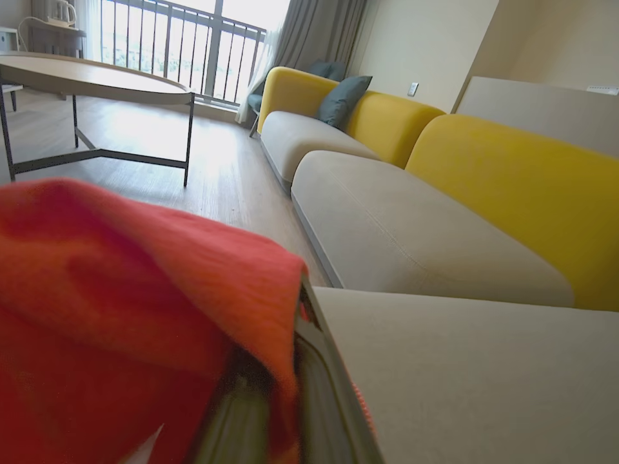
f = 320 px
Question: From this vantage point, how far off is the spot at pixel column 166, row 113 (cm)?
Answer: 296

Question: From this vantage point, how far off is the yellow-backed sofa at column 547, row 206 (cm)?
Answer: 100

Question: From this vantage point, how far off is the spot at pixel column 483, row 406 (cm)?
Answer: 36

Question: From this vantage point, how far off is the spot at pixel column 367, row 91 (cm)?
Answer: 245

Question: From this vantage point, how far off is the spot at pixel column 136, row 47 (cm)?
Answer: 307

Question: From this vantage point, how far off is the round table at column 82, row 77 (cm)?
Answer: 105

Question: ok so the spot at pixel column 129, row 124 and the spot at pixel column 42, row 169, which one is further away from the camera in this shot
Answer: spot at pixel column 129, row 124

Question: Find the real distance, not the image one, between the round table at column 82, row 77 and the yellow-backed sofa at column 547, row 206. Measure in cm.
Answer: 157

